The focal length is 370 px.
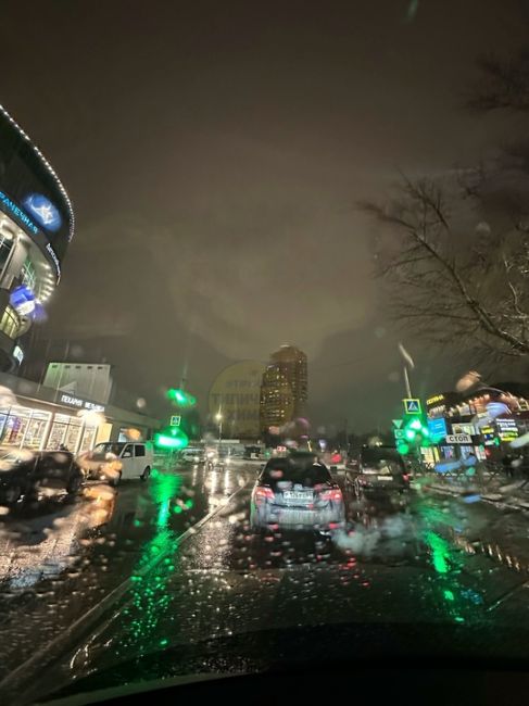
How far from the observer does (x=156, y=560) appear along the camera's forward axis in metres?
5.70

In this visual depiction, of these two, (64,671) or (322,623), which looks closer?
(64,671)

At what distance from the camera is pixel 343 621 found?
3.35m

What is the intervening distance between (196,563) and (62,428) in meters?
26.7

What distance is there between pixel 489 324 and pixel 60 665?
13.3 metres

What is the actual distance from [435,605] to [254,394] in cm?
4919

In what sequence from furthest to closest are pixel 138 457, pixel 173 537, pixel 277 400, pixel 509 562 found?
pixel 277 400
pixel 138 457
pixel 173 537
pixel 509 562

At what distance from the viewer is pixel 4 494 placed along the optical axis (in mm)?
10484

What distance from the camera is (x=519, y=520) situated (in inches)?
397

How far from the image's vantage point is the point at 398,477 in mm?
14258

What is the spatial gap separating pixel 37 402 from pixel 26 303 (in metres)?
7.78

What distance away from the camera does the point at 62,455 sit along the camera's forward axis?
13000 mm

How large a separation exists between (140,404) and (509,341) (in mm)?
48491

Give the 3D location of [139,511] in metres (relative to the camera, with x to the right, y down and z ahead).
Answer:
(-3.45, 4.37, 10.16)

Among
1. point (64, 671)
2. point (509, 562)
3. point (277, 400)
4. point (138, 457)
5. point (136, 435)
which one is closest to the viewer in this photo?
point (64, 671)

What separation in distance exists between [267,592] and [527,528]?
8.08 metres

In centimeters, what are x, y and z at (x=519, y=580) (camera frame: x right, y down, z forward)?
(353, 314, 508)

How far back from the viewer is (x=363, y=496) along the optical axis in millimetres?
14492

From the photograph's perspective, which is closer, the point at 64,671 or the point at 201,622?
the point at 64,671

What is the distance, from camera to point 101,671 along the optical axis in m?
2.50

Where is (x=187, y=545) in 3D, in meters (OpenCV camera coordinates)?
(-1.39, 3.48, 6.64)

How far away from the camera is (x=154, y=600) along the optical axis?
163 inches
